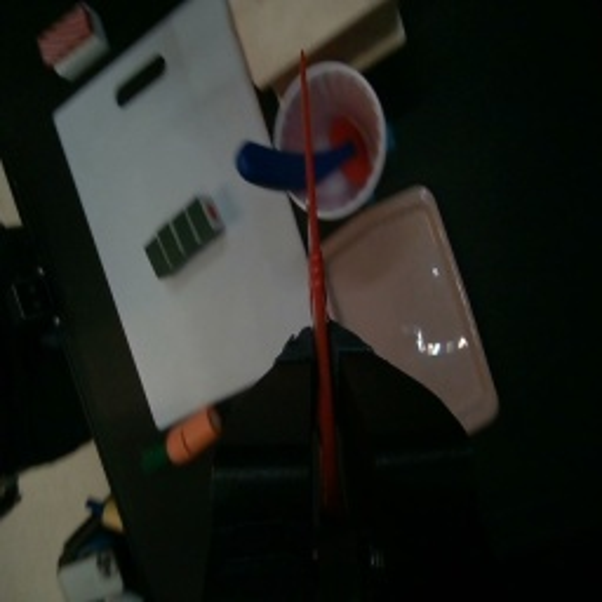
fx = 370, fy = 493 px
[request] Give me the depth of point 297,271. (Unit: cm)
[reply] ~45.2 centimetres
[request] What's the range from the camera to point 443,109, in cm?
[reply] ~40.1 centimetres
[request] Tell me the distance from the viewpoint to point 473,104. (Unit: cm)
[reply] ~39.4 centimetres
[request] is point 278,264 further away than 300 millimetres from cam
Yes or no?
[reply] Yes
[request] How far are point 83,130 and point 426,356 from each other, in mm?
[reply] ~501 millimetres
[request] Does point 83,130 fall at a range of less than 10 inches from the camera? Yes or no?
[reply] No
